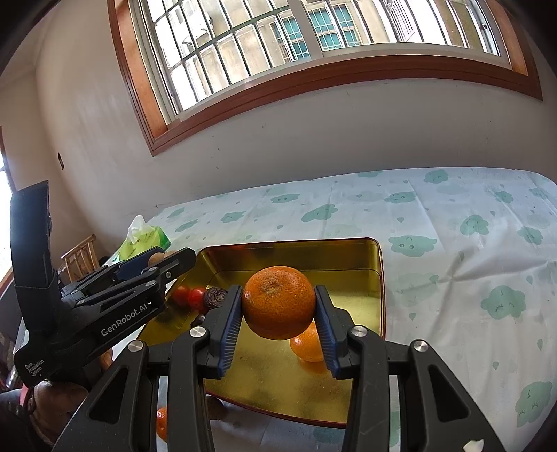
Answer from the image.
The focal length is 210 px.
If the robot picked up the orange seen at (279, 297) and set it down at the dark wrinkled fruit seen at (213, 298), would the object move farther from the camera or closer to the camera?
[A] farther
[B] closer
[A] farther
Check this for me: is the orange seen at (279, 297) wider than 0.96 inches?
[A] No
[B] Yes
[B] Yes
